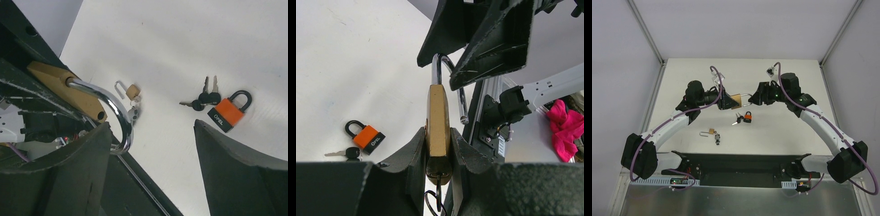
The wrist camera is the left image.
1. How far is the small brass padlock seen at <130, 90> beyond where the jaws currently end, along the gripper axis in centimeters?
22.8
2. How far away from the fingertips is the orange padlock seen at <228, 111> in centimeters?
21.0
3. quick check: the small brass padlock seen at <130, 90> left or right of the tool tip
left
